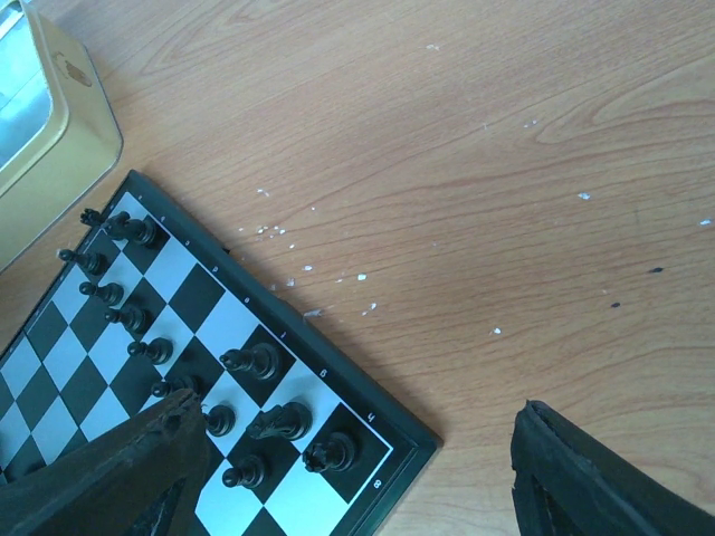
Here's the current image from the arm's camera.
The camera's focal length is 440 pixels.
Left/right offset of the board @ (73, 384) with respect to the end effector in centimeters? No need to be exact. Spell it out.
Left: nineteen centimetres.
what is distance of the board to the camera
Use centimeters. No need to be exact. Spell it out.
Twenty-eight centimetres.
